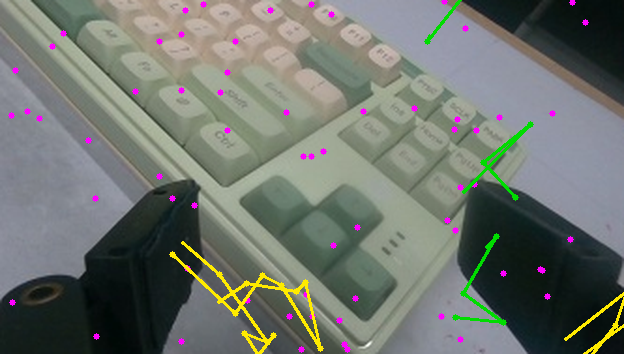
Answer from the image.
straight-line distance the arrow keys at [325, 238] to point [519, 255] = 63 millimeters.
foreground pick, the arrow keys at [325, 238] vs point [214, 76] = The arrow keys at [325, 238].
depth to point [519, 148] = 206 millimeters.
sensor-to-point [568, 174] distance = 270 millimeters.
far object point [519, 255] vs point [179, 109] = Point [179, 109].
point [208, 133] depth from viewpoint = 147 millimeters.
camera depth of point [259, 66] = 180 millimeters.
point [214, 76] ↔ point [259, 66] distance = 22 millimeters.
